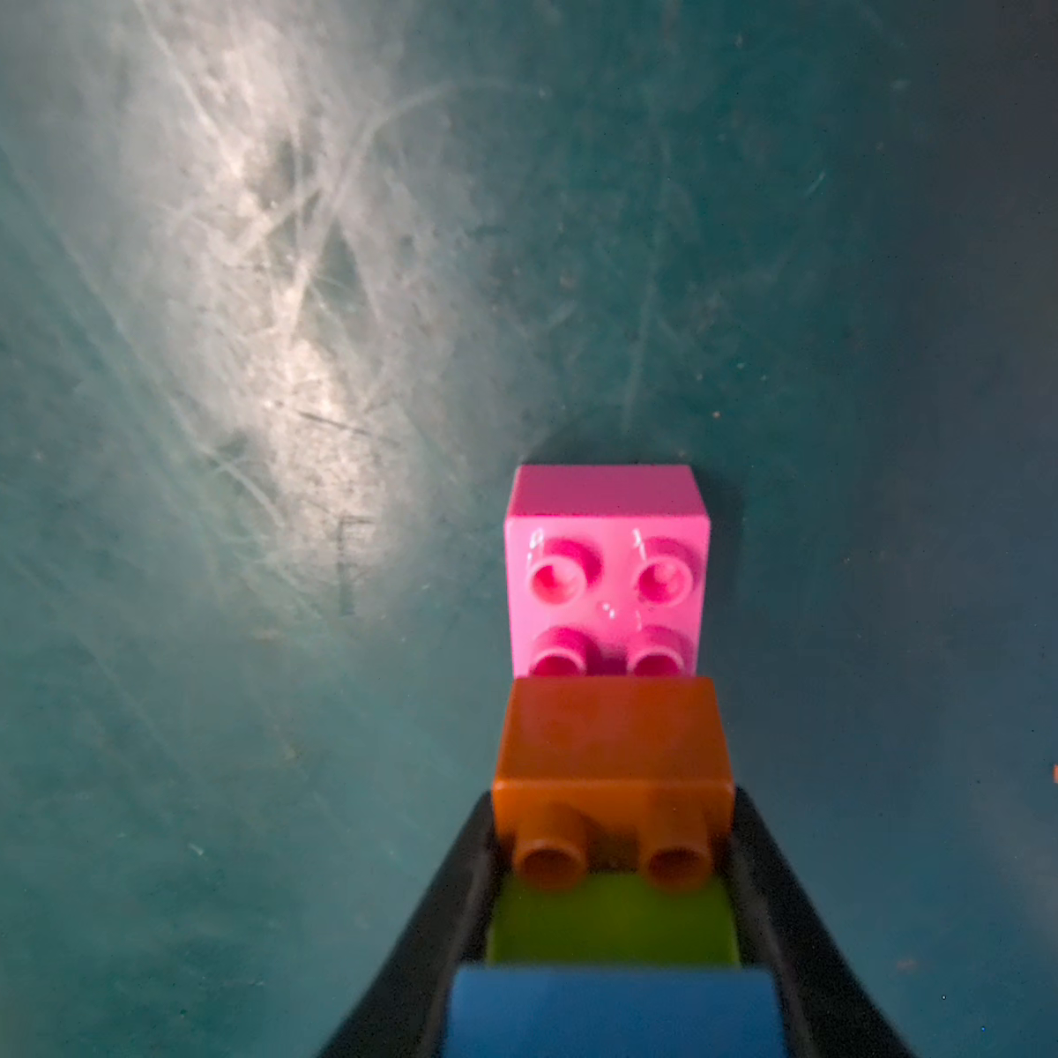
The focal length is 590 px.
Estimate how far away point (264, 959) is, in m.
0.165
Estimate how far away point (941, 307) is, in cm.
9.7
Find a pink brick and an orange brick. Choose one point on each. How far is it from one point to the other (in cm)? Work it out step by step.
Pink brick: pixel (609, 531), depth ≈ 9.1 cm
Orange brick: pixel (614, 784), depth ≈ 7.6 cm
Difference across the image ≈ 3.0 cm
Depth difference = 9.1 - 7.6 = 1.5 cm
Distance = √(difference across the image² + depth difference²) = √(3.0² + 1.5²) = 3.4 cm
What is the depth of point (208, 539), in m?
0.111
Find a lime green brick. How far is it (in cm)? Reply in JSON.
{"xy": [592, 927], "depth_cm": 7.3}
